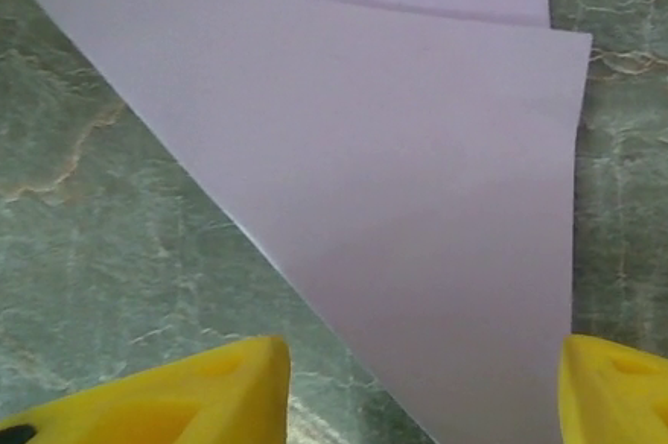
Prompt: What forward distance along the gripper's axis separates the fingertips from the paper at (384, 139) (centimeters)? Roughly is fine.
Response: About 4 centimeters.

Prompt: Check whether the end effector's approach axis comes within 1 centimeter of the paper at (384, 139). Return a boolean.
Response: false

